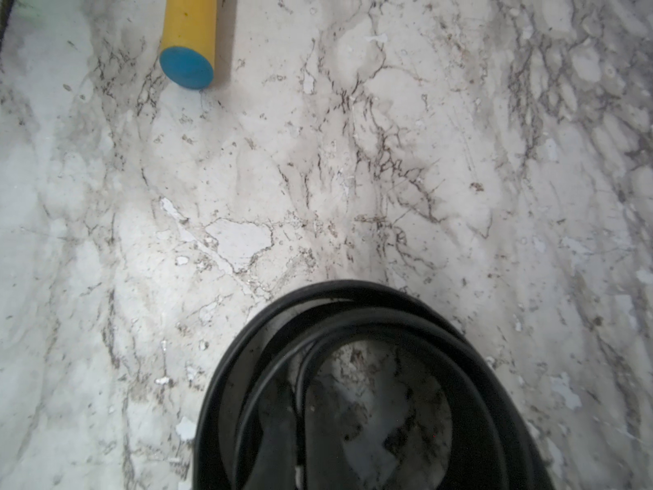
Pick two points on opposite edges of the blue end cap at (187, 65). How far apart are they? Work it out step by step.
Real size ~ 1.9 cm
Edge pixels: (176, 83), (196, 52)
Apparent size = sqrt((196 - 176)**2 + (83 - 52)**2) = 37 px
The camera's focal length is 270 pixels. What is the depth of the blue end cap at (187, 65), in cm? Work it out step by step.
Distance from the camera = focal length * real size / apparent size = 270 * 1.9 / 37 = 13.9 cm
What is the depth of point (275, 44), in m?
0.162
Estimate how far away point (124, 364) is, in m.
0.112
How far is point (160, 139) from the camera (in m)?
0.138
